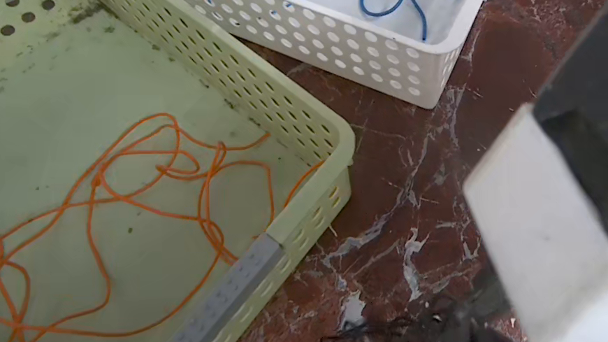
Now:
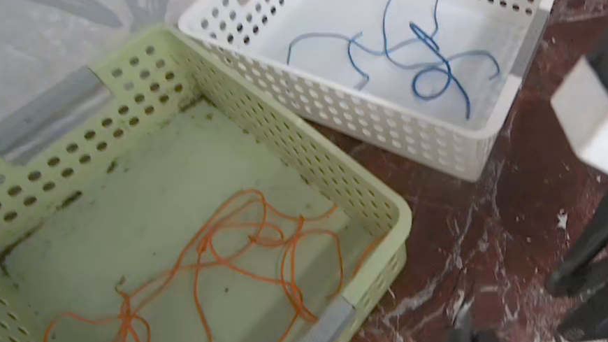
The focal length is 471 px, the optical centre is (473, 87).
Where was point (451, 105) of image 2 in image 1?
[405, 22]
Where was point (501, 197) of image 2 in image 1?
[461, 126]
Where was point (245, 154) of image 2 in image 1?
[156, 74]
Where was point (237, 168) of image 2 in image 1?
[146, 90]
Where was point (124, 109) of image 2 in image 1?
out of view
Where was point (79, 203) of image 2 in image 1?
out of view
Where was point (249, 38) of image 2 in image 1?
out of view
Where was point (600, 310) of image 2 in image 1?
moved
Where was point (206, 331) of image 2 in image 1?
[104, 277]
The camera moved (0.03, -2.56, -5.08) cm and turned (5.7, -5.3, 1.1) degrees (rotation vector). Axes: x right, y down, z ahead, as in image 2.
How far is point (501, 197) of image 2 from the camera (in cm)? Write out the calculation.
Match in image 1: (461, 126)
Lens distortion: small, but non-square pixels can throw off triangulation
Depth: about 40.6 cm
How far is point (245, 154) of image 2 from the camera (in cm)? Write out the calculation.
Match in image 1: (156, 74)
Lens distortion: small
With the camera's turn undone = (156, 74) rotated by (-5.7, 5.3, -1.1) degrees = (215, 126)
Parallax in x = 215 - 245 = -30 px
Pixels from centre = 215 - 473 = -258 px
Depth = (focal length * move right - pixels from centre * move ahead) / parallax = (471 * 0.03 - (-258) * (-5.08)) / (-30) = (14.13 - 1310.64) / (-30) = -1296.51 / (-30) = 43.2 cm
